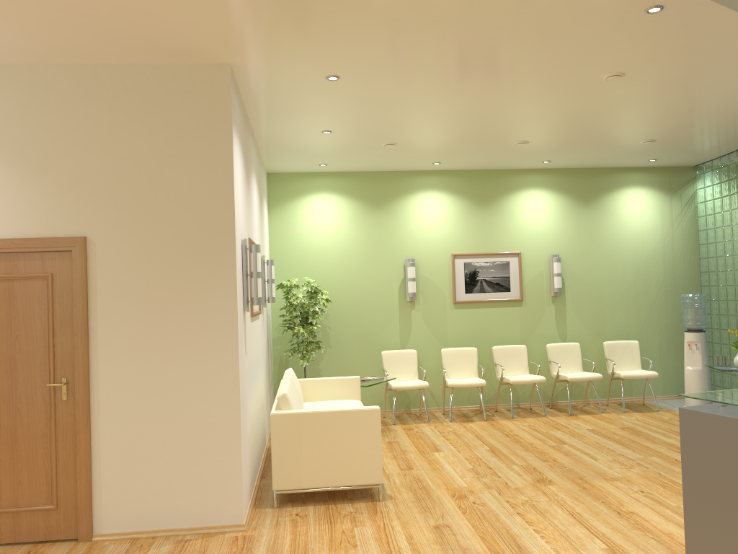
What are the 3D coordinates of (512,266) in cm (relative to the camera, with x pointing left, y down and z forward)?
(-202, -15, 900)

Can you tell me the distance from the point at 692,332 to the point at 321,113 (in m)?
5.65

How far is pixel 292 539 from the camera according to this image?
171 inches

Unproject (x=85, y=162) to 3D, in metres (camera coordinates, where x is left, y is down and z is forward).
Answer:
(2.01, -0.81, 4.52)

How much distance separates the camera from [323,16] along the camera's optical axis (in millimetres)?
3902

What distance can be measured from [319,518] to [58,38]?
3749 millimetres

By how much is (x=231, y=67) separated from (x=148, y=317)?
1919mm

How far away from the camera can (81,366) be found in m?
4.46

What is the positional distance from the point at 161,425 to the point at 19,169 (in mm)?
2051

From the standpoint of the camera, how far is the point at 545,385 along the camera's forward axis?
899cm

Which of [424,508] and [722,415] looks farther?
[424,508]

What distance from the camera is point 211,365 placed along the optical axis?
4560 mm

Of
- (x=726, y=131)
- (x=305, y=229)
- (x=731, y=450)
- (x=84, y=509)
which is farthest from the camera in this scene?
(x=305, y=229)

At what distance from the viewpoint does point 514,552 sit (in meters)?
4.01

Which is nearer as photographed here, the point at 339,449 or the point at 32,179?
the point at 32,179

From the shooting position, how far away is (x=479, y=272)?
8.95 meters

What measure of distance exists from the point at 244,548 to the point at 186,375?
48.6 inches

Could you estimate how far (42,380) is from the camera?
446cm

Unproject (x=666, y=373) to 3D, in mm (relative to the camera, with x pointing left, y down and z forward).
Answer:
(-4267, 1381, 9173)

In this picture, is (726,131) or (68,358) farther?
(726,131)

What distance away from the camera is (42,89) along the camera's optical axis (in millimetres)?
4508

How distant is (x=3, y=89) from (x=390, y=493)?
13.8 feet

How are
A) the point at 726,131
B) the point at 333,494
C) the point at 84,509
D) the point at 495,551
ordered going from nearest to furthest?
the point at 495,551
the point at 84,509
the point at 333,494
the point at 726,131
